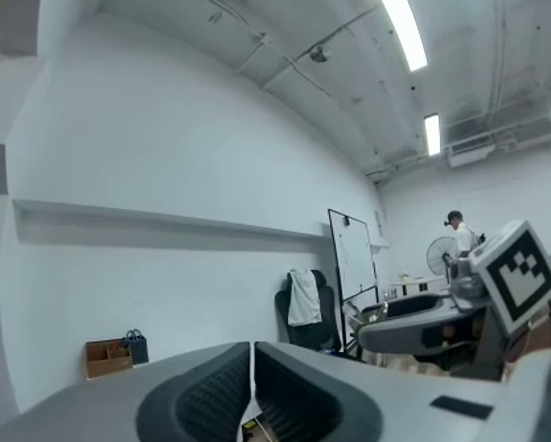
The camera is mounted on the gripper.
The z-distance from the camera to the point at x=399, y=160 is 4.153 m.
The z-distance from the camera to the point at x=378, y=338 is 0.161 m.
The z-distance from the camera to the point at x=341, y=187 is 2.916 m.
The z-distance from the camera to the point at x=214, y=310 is 1.135 m.
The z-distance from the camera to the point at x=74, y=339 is 0.533 m.
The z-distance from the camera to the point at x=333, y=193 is 2.614 m.
